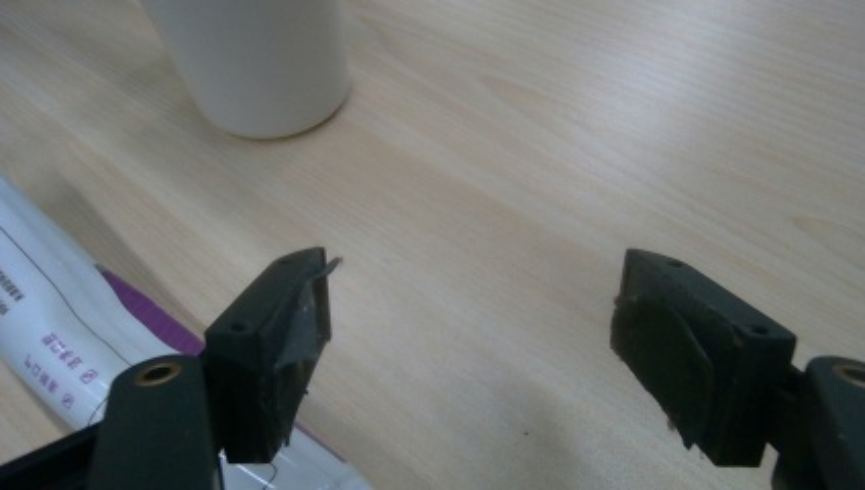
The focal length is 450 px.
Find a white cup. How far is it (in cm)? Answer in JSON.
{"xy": [256, 50], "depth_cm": 16.0}
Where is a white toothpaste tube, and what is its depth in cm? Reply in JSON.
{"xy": [84, 327], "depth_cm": 11.7}
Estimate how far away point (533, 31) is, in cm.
24.6
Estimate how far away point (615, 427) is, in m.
0.132
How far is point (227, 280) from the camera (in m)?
0.158
